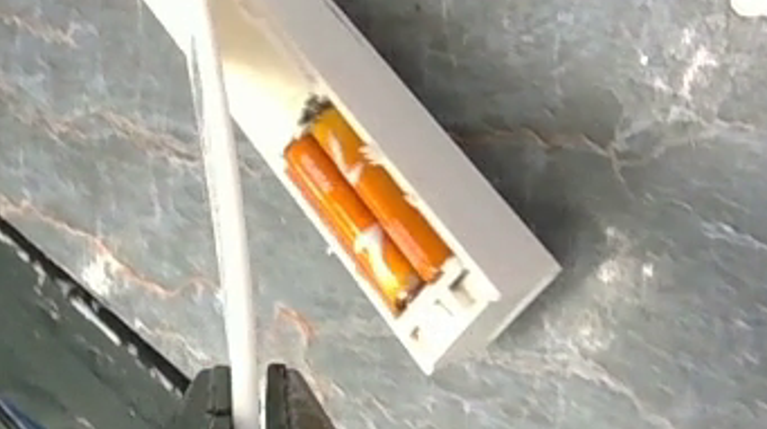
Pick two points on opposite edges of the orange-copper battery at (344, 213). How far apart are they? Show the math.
Actual size ≈ 4.2 cm
Opposite edges: (292, 145), (408, 297)
Size in pixels = sqrt((408 - 292)^2 + (297 - 145)^2) = 191 px
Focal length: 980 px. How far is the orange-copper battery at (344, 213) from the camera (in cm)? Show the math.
Depth = focal length * actual size / size in pixels = 980 * 4.2 / 191 = 21.5 cm
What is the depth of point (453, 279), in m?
0.188
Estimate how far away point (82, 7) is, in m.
0.295
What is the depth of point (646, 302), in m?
0.188
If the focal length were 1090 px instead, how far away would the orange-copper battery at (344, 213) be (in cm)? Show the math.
Depth = focal length * actual size / size in pixels = 1090 * 4.2 / 191 = 24.0 cm
